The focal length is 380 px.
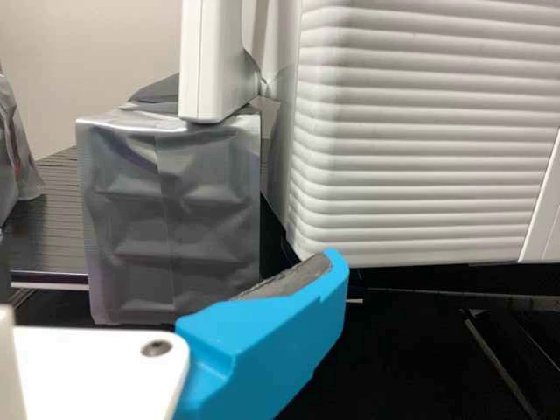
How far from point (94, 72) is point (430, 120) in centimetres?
85.6

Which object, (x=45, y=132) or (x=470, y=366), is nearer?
(x=470, y=366)

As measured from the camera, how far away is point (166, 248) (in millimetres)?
240

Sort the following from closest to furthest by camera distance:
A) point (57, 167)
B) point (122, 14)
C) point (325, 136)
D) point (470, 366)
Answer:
point (325, 136)
point (470, 366)
point (57, 167)
point (122, 14)

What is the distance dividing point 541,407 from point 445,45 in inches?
11.75

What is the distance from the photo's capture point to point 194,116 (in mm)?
212

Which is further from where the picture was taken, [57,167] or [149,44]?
[149,44]

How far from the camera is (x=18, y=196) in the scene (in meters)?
0.44

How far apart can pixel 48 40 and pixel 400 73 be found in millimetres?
901

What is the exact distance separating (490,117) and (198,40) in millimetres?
151

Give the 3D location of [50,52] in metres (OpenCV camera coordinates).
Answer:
(-0.495, -0.343, 0.834)

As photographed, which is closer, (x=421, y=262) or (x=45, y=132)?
(x=421, y=262)

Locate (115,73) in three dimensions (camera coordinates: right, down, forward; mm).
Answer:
(-360, -300, 846)

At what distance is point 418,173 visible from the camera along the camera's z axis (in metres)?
0.20

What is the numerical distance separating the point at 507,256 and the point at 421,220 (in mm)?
58

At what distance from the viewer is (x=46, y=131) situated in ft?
2.97

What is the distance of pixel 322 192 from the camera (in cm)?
19.9

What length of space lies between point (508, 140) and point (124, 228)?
0.22 m

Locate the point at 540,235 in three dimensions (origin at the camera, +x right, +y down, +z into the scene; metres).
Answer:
(0.144, 0.014, 0.214)

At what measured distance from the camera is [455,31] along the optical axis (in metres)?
0.17

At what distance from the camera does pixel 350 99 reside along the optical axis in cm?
18.2

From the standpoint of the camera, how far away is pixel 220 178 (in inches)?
8.83

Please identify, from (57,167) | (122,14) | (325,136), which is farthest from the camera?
(122,14)
